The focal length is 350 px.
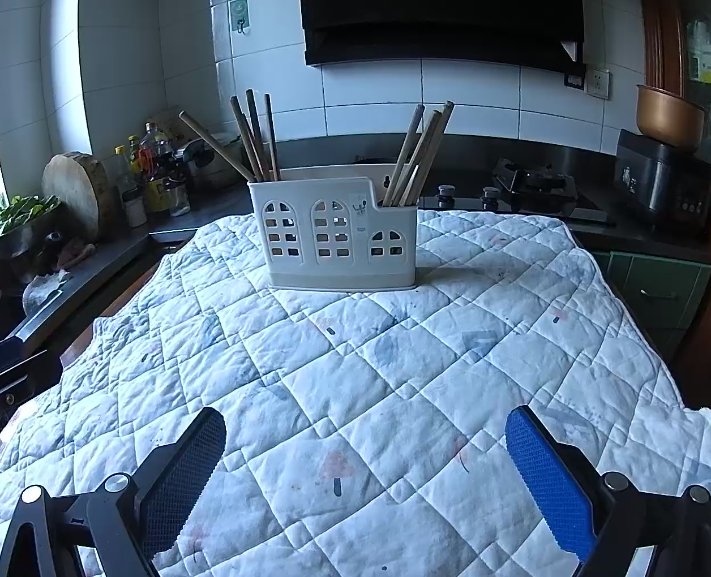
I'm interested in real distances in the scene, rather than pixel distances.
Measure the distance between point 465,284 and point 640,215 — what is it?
0.70 metres

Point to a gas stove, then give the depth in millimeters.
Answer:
(531,182), 806 millimeters

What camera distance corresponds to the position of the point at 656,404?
0.22m

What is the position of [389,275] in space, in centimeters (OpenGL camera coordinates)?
(4.1, 1.6, -41.6)

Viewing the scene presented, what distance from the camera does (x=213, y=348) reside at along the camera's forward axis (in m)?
0.35

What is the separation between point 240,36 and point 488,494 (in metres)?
1.38

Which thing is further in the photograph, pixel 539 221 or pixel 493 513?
pixel 539 221

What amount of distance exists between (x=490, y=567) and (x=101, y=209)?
103.6 centimetres

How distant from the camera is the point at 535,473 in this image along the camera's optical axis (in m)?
0.08

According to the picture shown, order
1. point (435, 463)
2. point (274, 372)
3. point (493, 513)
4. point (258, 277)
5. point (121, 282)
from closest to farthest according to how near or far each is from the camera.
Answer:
point (493, 513), point (435, 463), point (274, 372), point (258, 277), point (121, 282)

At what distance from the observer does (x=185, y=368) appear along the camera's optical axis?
1.065 feet

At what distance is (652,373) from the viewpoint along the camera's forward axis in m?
0.25

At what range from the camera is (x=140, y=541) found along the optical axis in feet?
0.16

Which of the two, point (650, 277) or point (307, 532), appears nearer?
point (307, 532)

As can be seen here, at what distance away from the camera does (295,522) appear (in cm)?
18.8

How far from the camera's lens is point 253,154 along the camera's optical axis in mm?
355

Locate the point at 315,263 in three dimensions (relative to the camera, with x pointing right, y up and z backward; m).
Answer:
(-0.048, 0.030, -0.417)

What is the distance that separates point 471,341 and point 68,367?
497mm
